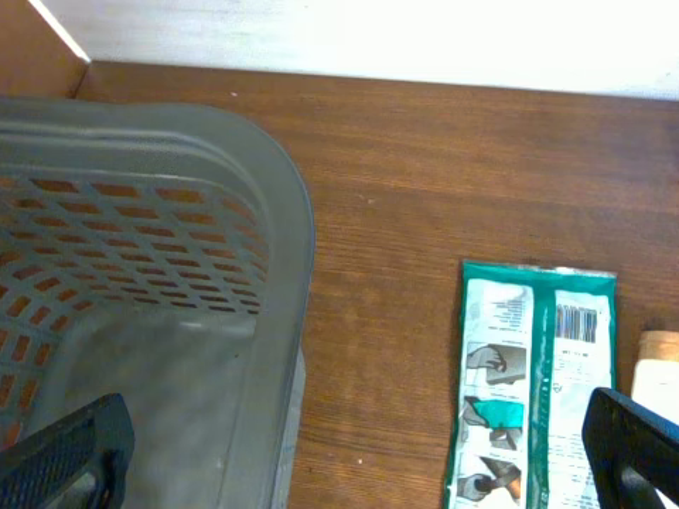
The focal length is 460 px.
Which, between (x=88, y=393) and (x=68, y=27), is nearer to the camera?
(x=88, y=393)

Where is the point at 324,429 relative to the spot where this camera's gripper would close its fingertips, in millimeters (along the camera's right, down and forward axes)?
(-17, 124, 321)

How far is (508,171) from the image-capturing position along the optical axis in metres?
0.496

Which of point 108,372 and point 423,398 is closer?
point 423,398

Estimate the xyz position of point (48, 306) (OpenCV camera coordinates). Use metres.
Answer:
(-0.262, 0.047, 0.424)

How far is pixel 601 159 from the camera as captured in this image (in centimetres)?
49.0

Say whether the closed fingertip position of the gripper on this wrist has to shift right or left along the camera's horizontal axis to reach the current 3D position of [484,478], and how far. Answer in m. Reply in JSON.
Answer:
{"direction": "right", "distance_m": 0.117}

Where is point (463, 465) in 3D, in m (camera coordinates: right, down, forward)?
(0.106, 0.180, 0.384)

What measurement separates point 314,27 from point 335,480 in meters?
0.465

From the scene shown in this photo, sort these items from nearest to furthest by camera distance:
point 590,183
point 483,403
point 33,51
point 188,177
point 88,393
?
point 188,177, point 483,403, point 88,393, point 590,183, point 33,51

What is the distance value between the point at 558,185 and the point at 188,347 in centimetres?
41.7

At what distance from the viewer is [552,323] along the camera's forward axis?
1.345 ft

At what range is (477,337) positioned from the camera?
0.415m

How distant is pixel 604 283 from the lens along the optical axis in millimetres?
419

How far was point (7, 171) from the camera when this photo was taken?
238 mm

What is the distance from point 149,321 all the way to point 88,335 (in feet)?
0.204

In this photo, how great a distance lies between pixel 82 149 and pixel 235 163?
0.079 m

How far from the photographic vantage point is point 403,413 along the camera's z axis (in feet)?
1.356

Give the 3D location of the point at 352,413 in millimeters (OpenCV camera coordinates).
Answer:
(13, 145, 418)

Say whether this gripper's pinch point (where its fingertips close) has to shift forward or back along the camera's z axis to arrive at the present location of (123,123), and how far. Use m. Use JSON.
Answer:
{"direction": "forward", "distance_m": 0.103}

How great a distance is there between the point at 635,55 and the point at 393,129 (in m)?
0.266

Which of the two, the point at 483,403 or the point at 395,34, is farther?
the point at 395,34

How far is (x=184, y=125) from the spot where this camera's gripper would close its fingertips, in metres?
0.148

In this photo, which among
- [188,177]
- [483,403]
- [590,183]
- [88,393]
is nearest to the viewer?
[188,177]

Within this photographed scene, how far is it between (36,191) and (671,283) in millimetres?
525

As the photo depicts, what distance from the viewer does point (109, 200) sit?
0.819ft

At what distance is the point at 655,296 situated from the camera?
429 mm
